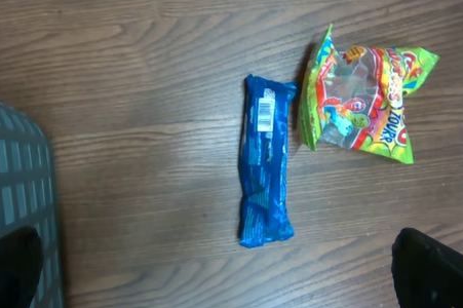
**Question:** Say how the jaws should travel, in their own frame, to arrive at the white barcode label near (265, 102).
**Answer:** right by 5.7 cm / down by 6.2 cm / forward by 26.8 cm

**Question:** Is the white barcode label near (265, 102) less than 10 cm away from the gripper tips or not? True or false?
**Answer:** false

